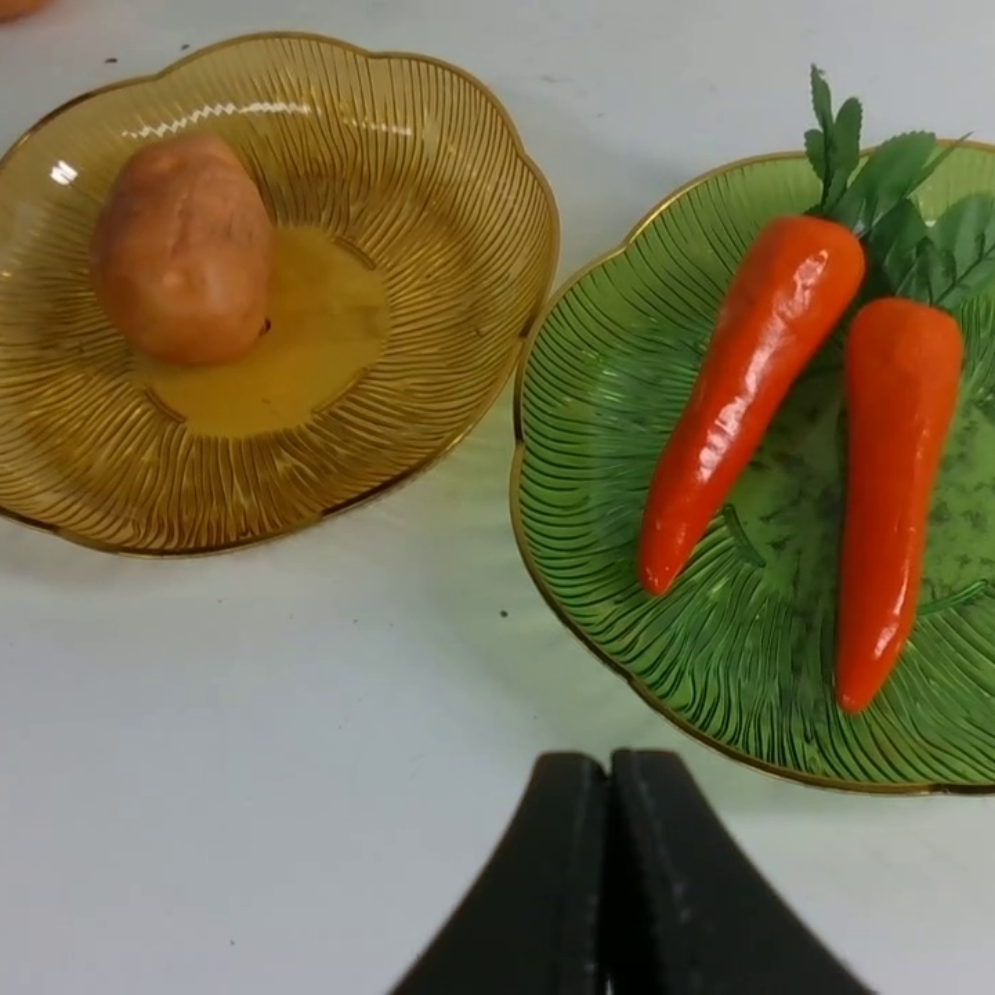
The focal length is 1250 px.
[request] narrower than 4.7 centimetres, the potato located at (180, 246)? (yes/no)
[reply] No
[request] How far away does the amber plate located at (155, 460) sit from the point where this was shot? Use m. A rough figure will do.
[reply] 0.48 metres
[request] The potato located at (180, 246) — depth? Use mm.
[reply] 466 millimetres
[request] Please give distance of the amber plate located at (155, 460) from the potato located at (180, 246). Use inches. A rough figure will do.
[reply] 3 inches
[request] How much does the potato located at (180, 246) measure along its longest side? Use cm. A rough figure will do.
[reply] 9 centimetres
